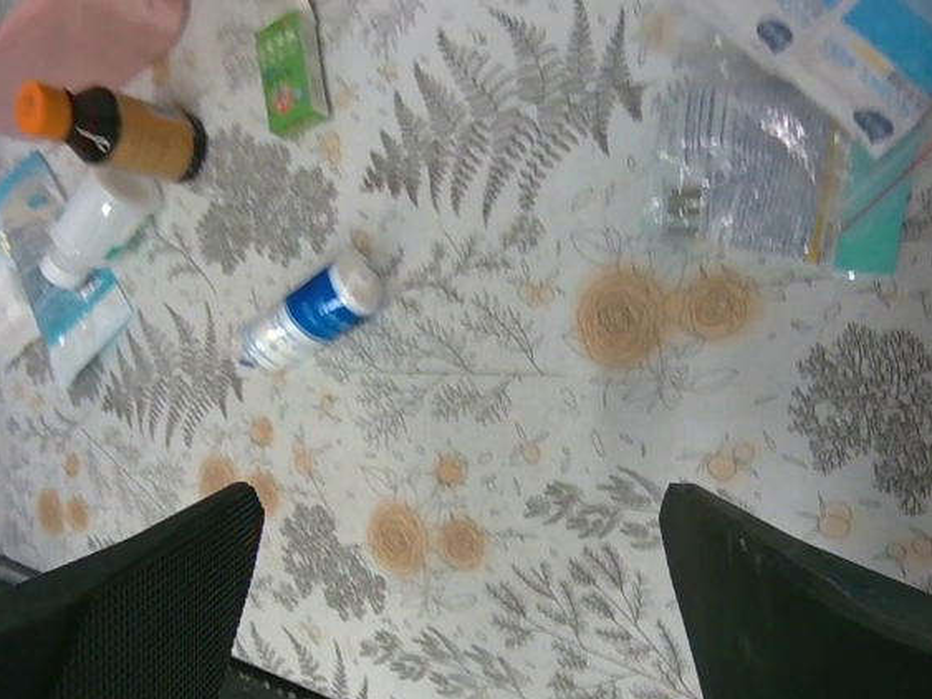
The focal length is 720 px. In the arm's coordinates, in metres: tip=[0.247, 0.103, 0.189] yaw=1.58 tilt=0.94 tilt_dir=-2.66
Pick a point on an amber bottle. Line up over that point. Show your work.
Amber bottle: at (139, 136)
Going straight down, the gripper lands at: (696, 423)
Error right in the picture ≈ -0.307 m
Error up in the picture ≈ 0.158 m
Picture right, in the arm's axes = (cos(yaw), sin(yaw)) = (cos(1.58), sin(1.58)) = (-0.009, 1.000)
Picture up, in the arm's axes = (-sin(yaw), cos(yaw)) = (-1.000, -0.009)
Move = error right * picture right + error up * picture up = -0.307 * (-0.009, 1.000) + 0.158 * (-1.000, -0.009) = (-0.155, -0.308) m
Target = tip + move = (0.247, 0.103) + (-0.155, -0.308) = (0.092, -0.205) m
Length of the move = sqrt((-0.155)^2 + (-0.308)^2) = 0.345 m
Lined up before the move (within 0.02 m)? 0.345 >= 0.02, so no
